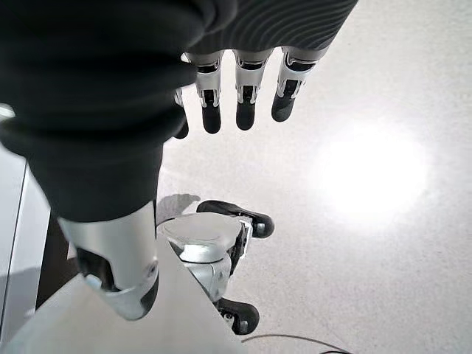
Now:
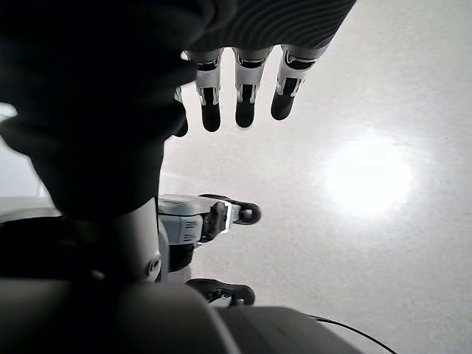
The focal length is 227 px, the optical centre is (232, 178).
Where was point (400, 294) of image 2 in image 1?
[418, 329]
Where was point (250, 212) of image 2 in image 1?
[262, 225]
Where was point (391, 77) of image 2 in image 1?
[434, 86]
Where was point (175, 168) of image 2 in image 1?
[181, 168]
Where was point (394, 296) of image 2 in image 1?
[411, 330]
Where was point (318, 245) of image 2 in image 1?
[334, 268]
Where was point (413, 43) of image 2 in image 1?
[462, 49]
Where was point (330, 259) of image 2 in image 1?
[345, 284]
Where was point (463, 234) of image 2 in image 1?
out of view
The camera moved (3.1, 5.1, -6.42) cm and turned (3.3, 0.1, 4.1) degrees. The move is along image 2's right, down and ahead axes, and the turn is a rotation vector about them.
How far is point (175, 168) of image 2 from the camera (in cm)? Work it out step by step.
In image 1: (181, 168)
Lens distortion: small
Corrected for the turn = (181, 168) rotated by (-3.3, -0.1, -4.1) degrees = (180, 185)
Shift in y = 185 - 168 = 17 px
Pixels from centre = 185 - 178 = 7 px
Depth = (focal length · move down - pixels from centre · move ahead) / shift = (227 · 5.1 - 7 · (-6.42)) / 17 = (1157.7 - (-44.94)) / 17 = 1202.64 / 17 = 70.7 cm
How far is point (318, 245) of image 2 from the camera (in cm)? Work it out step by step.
In image 1: (334, 268)
Lens distortion: small
Corrected for the turn = (334, 268) rotated by (-3.3, -0.1, -4.1) degrees = (343, 276)
Shift in y = 276 - 245 = 31 px
Pixels from centre = 276 - 178 = 98 px
Depth = (focal length · move down - pixels from centre · move ahead) / shift = (227 · 5.1 - 98 · (-6.42)) / 31 = (1157.7 - (-629.16)) / 31 = 1786.86 / 31 = 57.6 cm
